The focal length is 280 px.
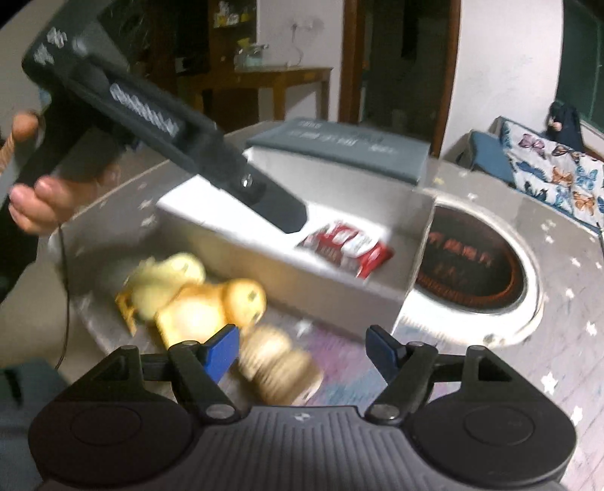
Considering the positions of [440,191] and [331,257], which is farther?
[440,191]

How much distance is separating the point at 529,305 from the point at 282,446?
361 millimetres

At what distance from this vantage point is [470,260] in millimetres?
331

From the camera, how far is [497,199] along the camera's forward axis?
490 mm

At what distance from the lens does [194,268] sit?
11.50 inches

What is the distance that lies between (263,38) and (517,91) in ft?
6.041

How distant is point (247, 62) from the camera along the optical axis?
59.16 inches

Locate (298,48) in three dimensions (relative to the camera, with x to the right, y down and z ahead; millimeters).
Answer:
(-25, -1380, 1450)

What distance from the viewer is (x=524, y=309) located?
26.2 cm

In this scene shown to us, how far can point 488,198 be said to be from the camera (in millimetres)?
488

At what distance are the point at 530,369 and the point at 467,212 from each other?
309 mm

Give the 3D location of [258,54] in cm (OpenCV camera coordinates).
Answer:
(-28.3, -135.3, 147.8)

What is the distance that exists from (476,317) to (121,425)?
310mm

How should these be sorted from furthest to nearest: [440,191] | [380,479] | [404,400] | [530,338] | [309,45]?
[309,45] > [440,191] > [530,338] > [404,400] > [380,479]

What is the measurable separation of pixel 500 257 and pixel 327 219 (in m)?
0.262

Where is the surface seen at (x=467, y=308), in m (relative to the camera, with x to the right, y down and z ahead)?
(0.179, 0.049, 0.268)

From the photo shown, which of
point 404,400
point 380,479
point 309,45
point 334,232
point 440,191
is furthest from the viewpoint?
point 309,45

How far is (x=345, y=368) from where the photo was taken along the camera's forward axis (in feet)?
0.752

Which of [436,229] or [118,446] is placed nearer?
[118,446]

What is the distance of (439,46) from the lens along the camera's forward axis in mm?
1327

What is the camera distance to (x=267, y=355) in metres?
0.213

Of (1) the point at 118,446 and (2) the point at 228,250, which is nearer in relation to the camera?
(1) the point at 118,446

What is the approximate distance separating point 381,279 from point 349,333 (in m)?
0.092
